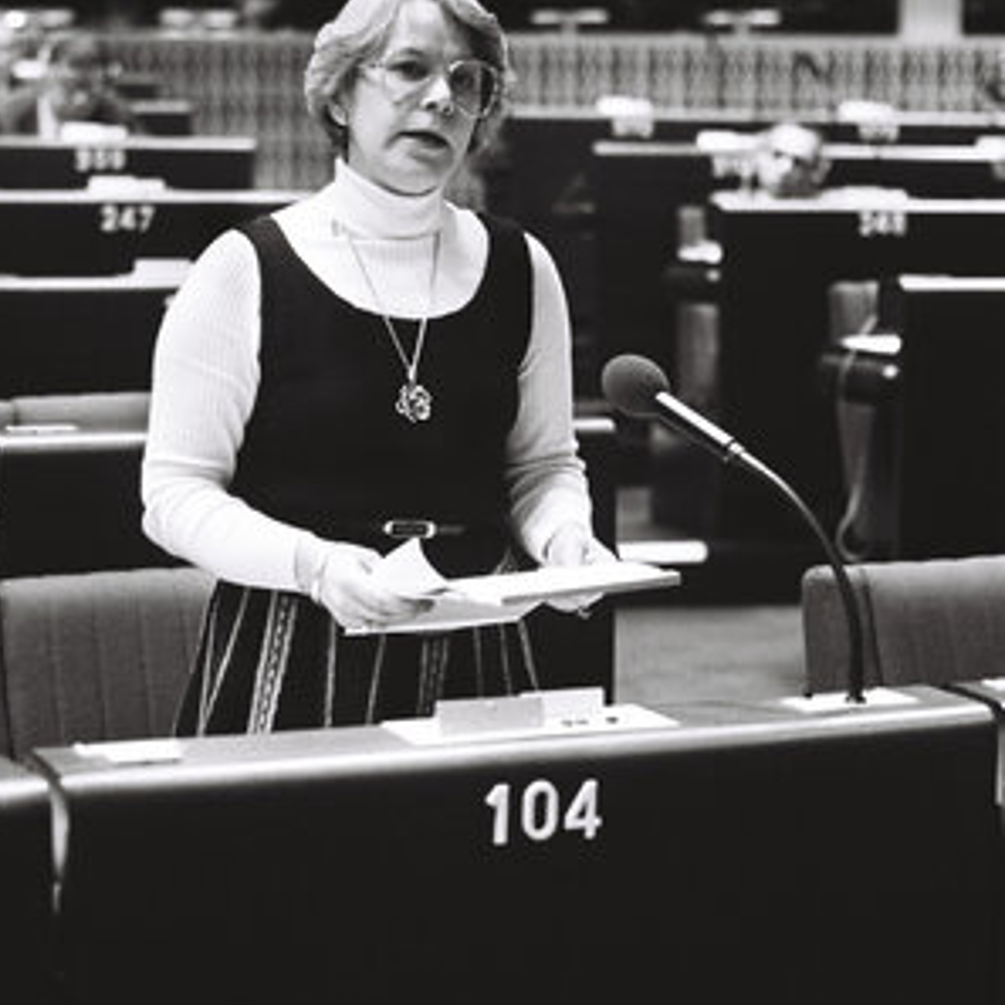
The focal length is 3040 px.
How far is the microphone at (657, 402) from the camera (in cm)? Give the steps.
Opposite edges: (606, 362), (864, 678)
Physical size across the line of sight ≈ 32.8 cm
Size in pixels = √((864 − 606)² + (678 − 362)²) = 408 px
Distance from the camera = focal length × physical size / size in pixels = 3040 × 32.8 / 408 = 244.4 cm
